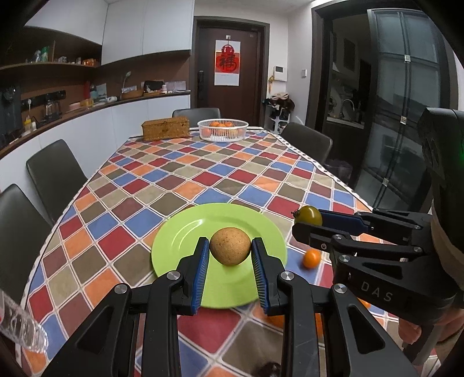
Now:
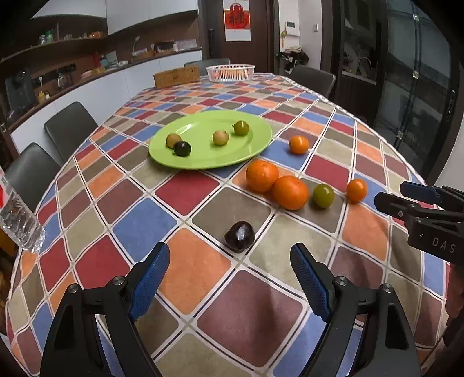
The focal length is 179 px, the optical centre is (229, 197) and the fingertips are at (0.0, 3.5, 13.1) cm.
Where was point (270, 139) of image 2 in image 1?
[284, 258]
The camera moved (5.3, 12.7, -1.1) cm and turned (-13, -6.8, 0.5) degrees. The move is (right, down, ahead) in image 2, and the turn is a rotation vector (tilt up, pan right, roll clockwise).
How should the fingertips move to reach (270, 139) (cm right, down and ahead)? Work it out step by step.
In image 1: (284, 258)
Lens distortion: too large to triangulate
Depth by eye ≈ 26.9 cm
Right of the camera ≈ 6.4 cm
Down from the camera ≈ -9.1 cm
From the fingertips = (right, down, depth) - fingertips = (6.4, -9.1, 26.9) - (0.0, 3.5, 13.1) = (6.4, -12.6, 13.8) cm
Between the fingers? no
